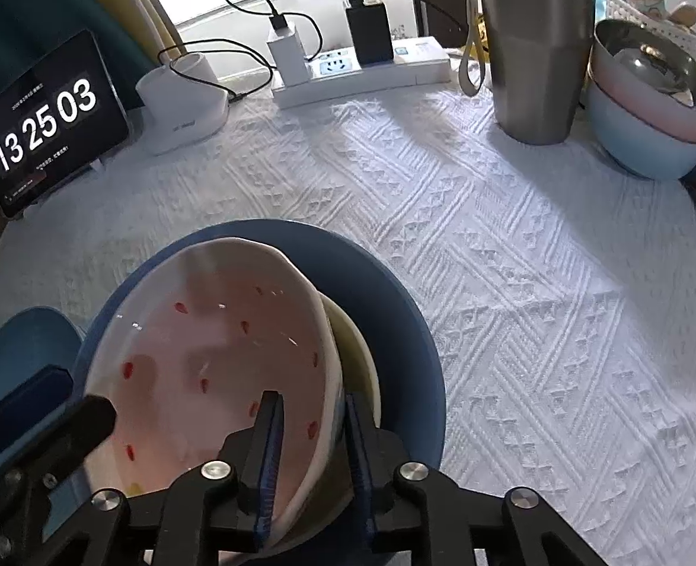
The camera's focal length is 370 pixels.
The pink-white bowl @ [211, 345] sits 15 centimeters from the camera.
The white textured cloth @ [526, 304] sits 20 centimeters from the camera.
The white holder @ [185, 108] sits 35 centimeters from the camera.
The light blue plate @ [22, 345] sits 22 centimeters from the camera.
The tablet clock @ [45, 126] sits 32 centimeters from the camera.
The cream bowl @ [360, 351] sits 12 centimeters from the camera.
